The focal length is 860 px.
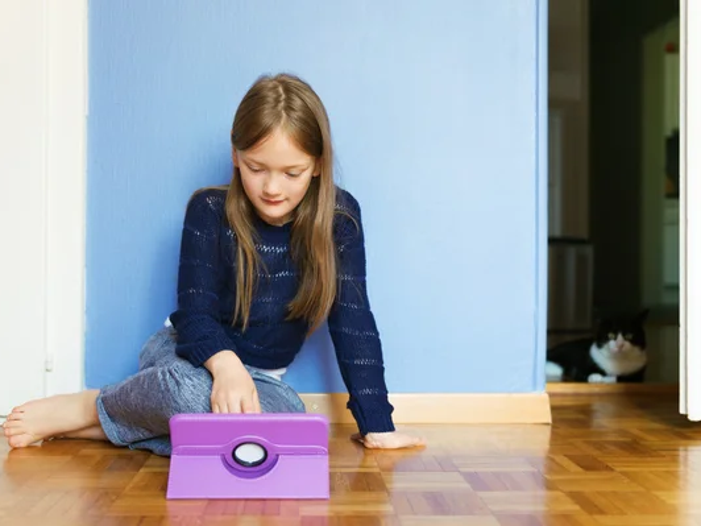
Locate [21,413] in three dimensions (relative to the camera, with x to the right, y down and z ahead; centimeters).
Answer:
(-54, 25, 140)

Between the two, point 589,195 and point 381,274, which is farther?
point 589,195

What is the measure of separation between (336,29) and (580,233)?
292cm

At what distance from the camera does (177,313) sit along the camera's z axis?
4.61ft

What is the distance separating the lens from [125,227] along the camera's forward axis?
5.40ft

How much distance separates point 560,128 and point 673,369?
186 cm

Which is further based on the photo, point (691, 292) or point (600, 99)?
point (600, 99)

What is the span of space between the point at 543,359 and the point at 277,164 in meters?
0.73

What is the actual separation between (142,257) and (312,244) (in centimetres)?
40

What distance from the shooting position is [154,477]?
1.19 m

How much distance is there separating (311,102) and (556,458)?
68 centimetres

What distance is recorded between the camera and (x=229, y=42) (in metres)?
1.65

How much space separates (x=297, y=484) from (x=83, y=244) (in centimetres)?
77

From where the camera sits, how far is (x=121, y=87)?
164 cm

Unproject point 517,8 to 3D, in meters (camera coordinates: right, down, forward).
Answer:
(0.33, -0.50, 1.69)

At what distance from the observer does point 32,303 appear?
1.61m

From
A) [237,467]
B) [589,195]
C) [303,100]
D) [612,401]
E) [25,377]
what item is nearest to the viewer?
[237,467]

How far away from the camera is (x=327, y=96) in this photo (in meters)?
1.66

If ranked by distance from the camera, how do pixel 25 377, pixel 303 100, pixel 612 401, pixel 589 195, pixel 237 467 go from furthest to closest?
pixel 589 195, pixel 612 401, pixel 25 377, pixel 303 100, pixel 237 467

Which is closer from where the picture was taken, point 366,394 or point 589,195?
point 366,394

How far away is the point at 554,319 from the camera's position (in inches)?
157

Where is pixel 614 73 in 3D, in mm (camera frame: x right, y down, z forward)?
(1386, -995, 4504)

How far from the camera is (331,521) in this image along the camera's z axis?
972 millimetres
